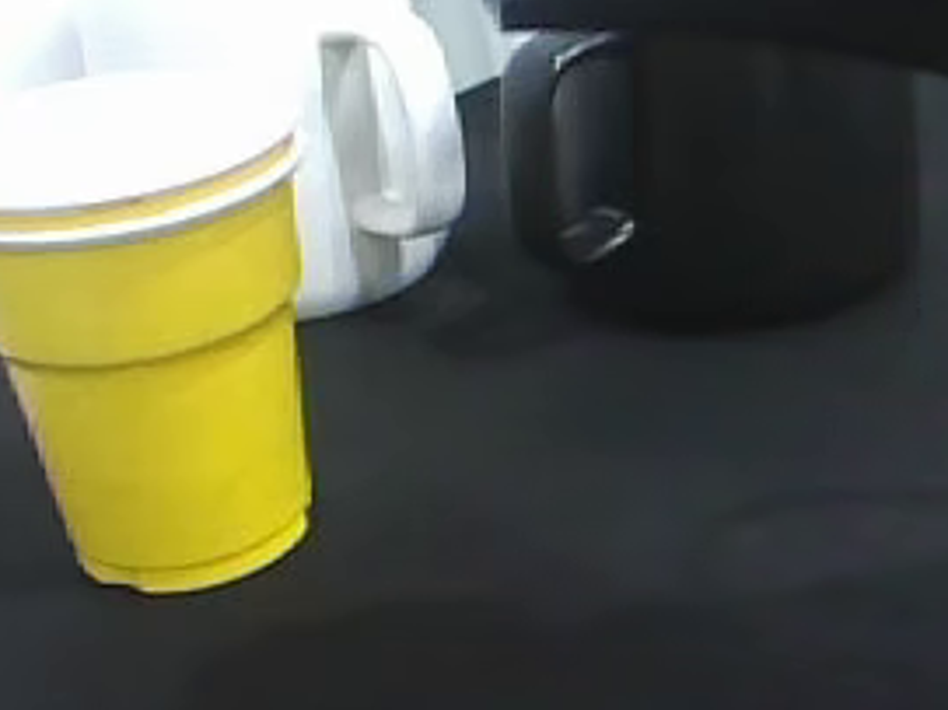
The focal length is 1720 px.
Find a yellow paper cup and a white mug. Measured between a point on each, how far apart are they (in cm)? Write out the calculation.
Yellow paper cup: pixel (152, 337), depth ≈ 30.1 cm
White mug: pixel (358, 92), depth ≈ 41.8 cm
Offset across the image ≈ 8.0 cm
Depth offset = 41.8 - 30.1 = 11.7 cm
Straight-line distance = sqrt(offset across the image^2 + depth offset^2) = sqrt(8.0^2 + 11.7^2) = 14.2 cm
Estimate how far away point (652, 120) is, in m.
0.385
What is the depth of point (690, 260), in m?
0.398
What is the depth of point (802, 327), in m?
0.400
